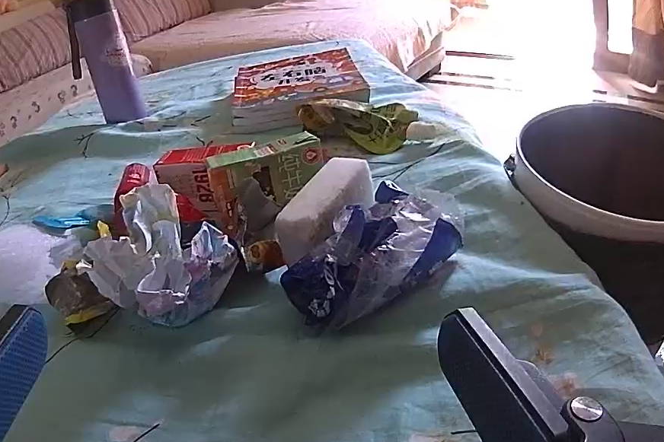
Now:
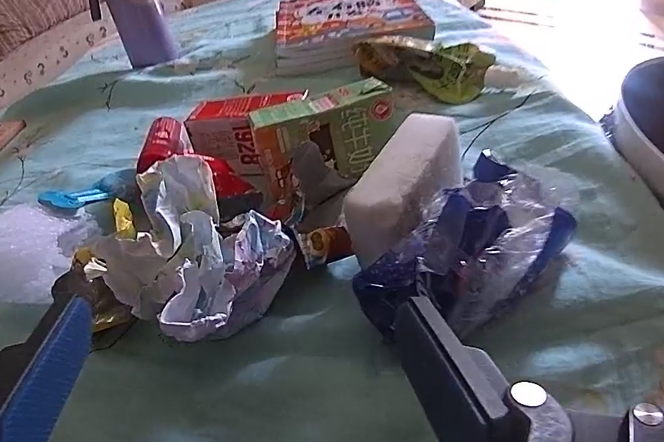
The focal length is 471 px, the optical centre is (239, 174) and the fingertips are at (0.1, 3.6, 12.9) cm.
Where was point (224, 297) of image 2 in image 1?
[183, 281]
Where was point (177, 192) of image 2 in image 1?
[149, 211]
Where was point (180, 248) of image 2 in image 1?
[151, 248]
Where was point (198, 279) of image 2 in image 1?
[164, 267]
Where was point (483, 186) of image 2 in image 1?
[382, 206]
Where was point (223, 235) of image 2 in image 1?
[183, 247]
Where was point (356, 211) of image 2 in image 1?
[284, 227]
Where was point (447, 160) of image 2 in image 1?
[359, 192]
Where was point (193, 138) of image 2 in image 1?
[161, 179]
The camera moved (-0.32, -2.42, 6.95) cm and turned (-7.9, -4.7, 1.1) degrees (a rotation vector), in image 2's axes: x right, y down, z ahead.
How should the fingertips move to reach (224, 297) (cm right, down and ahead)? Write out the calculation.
In image 1: (183, 281)
Lens distortion: small
Without the rotation = (183, 281) rotated by (7.9, 4.7, -1.1) degrees = (224, 215)
Disparity in y = 215 - 297 = -82 px
Pixels from centre = 215 - 174 = 41 px
Depth = (focal length × move down - pixels from centre × move ahead) / disparity = (471 × (-2.42) - 41 × 6.95) / (-82) = (-1139.82 - 284.95) / (-82) = -1424.77 / (-82) = 17.4 cm
Right of the camera = (x - centre x) × depth / focal length = (224 - 239) × 17.4 / 471 = -0.6 cm
Down from the camera = (y - centre y) × depth / focal length = (297 - 174) × 17.4 / 471 = 4.5 cm
Offset = (right, down, depth) - fingertips = (-0.6, 4.5, 17.4) - (0.1, 3.6, 12.9) = (-0.7, 0.9, 4.5) cm
Between the fingers? no
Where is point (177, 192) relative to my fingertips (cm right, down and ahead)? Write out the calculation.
In image 1: (149, 211)
Lens distortion: small
Without the rotation = (149, 211) rotated by (7.9, 4.7, -1.1) degrees = (189, 147)
Disparity in y = 147 - 192 = -45 px
Pixels from centre = 147 - 174 = -27 px
Depth = (focal length × move down - pixels from centre × move ahead) / disparity = (471 × (-2.42) - (-27) × 6.95) / (-45) = (-1139.82 - (-187.65)) / (-45) = -952.17 / (-45) = 21.2 cm
Right of the camera = (x - centre x) × depth / focal length = (177 - 239) × 21.2 / 471 = -2.8 cm
Down from the camera = (y - centre y) × depth / focal length = (192 - 174) × 21.2 / 471 = 0.8 cm
Offset = (right, down, depth) - fingertips = (-2.8, 0.8, 21.2) - (0.1, 3.6, 12.9) = (-2.9, -2.8, 8.3) cm
Between the fingers? no
